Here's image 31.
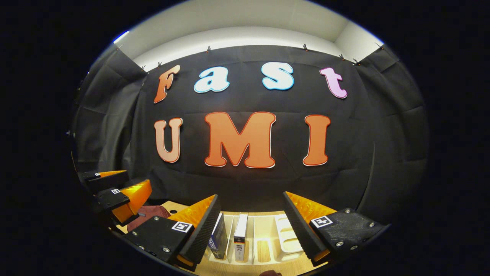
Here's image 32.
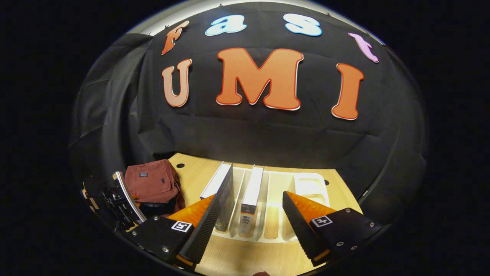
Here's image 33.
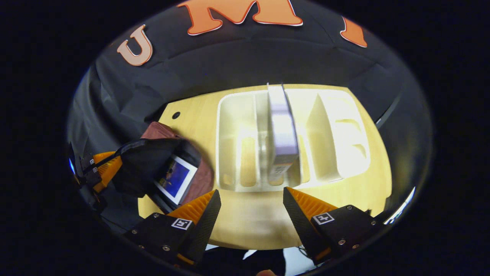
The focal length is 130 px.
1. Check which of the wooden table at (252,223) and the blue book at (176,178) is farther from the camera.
blue book
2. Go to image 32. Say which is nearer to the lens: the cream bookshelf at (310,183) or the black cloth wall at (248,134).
cream bookshelf
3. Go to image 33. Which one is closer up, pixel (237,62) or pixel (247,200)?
pixel (247,200)
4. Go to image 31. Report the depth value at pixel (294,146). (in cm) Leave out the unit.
60.1
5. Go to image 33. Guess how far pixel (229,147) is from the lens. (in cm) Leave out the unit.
33.7
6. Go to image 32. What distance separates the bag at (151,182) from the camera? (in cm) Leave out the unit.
38.9
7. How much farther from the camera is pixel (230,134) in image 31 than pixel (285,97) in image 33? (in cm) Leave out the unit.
43.3
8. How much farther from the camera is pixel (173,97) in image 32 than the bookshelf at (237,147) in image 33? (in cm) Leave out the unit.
15.3
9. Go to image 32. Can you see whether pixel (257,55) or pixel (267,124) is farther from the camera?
pixel (267,124)
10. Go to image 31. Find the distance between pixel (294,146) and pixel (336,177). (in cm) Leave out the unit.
39.9
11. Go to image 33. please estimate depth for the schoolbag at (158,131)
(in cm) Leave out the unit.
39.7
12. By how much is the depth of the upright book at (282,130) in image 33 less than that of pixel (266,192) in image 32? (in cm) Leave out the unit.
19.7
